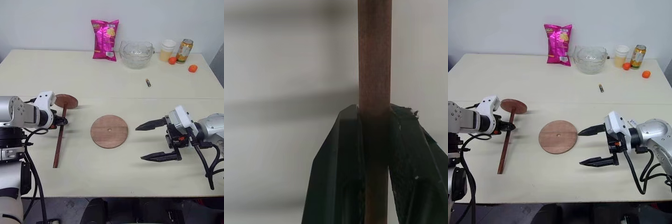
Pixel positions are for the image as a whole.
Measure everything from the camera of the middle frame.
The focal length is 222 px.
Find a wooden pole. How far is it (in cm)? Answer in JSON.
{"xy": [374, 39], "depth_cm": 7.8}
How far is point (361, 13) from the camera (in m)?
0.078
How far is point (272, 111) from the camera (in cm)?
12.6
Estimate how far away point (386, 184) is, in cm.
8.9
